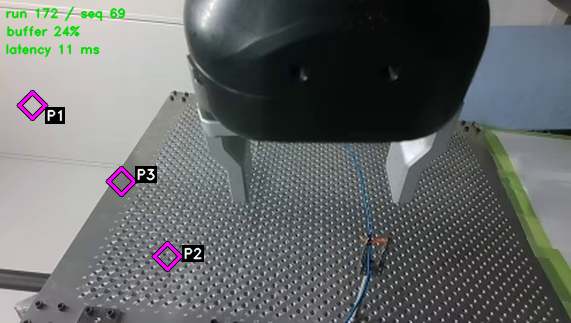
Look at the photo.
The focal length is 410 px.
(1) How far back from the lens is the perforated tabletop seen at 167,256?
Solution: 65.7 centimeters.
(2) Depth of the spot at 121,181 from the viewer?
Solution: 79.4 centimeters.
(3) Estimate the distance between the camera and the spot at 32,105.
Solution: 172.3 centimeters.
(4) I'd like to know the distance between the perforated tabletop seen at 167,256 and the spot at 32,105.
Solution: 144.6 centimeters.
